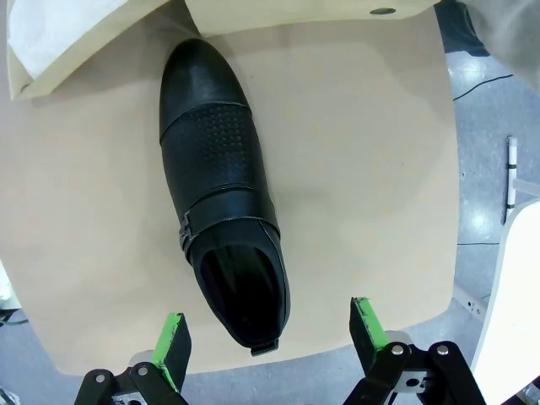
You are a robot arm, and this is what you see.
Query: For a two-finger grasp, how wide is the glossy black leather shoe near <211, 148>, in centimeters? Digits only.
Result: 7.7
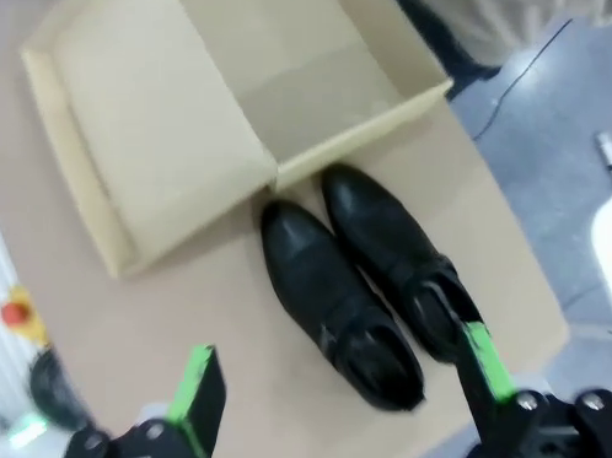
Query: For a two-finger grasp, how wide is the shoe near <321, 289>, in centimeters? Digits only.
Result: 8.2
